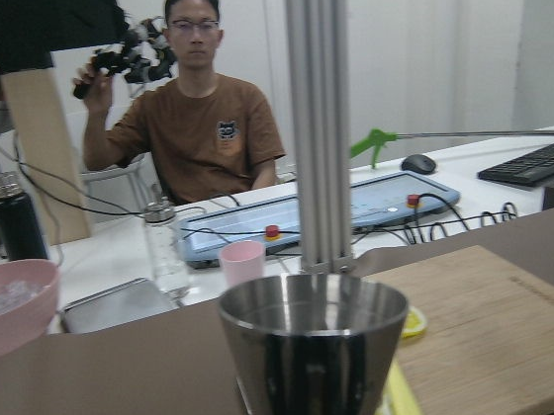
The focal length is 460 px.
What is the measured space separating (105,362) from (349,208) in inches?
12.97

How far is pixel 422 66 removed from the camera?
2.62 metres

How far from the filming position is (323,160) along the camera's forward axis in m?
0.54

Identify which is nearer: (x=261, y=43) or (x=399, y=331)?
(x=399, y=331)

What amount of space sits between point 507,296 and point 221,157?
1.15 m

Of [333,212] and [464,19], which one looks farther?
[464,19]

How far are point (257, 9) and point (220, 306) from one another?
2.40 metres

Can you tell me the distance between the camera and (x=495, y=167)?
118.0cm

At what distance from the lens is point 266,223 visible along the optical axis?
98.1cm

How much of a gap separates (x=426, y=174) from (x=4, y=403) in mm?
1083

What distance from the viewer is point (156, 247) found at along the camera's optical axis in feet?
2.48

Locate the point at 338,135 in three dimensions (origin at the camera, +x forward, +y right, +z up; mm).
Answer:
(534, 71, 83)

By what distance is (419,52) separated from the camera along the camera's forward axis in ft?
8.60

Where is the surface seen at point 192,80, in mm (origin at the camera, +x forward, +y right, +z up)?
(1426, -261, 393)

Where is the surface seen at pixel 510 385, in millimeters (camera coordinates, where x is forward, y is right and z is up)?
(375, 191, -146)

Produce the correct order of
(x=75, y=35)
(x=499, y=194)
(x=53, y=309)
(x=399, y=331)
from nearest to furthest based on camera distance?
1. (x=399, y=331)
2. (x=53, y=309)
3. (x=75, y=35)
4. (x=499, y=194)

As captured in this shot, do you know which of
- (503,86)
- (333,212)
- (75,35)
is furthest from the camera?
(503,86)

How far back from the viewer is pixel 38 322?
26.36 inches

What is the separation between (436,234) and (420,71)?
2.01m

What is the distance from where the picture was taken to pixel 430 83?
100.06 inches

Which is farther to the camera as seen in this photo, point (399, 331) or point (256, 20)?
point (256, 20)

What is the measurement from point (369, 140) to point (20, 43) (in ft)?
2.90

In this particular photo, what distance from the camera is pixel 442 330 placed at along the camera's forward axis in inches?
17.74
